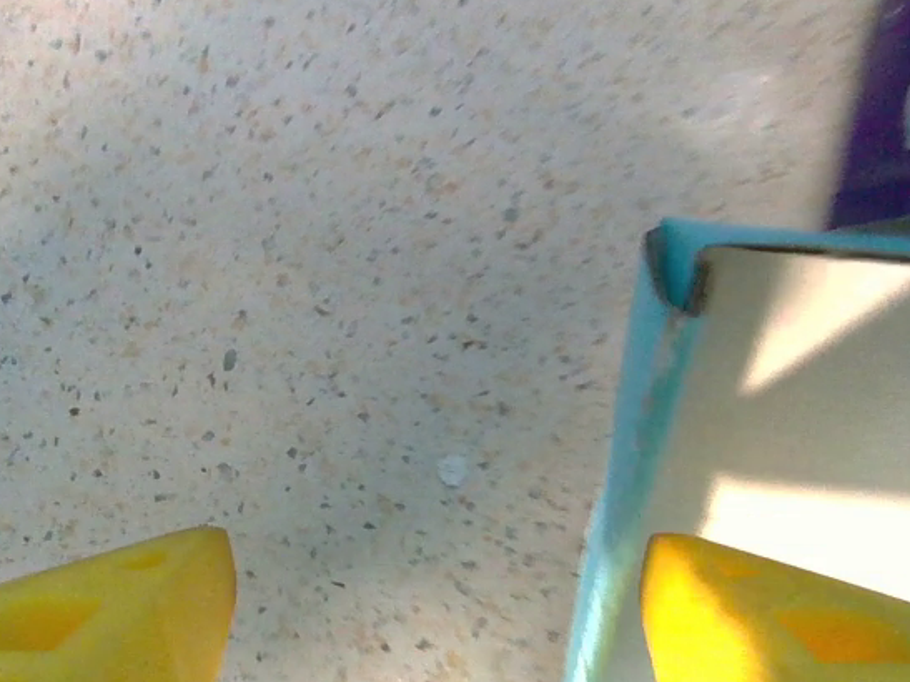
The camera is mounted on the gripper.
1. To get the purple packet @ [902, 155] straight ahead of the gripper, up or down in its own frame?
up
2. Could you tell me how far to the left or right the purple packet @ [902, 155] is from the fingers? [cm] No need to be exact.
right 11 centimetres
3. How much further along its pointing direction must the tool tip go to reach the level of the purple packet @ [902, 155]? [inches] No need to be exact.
4 inches
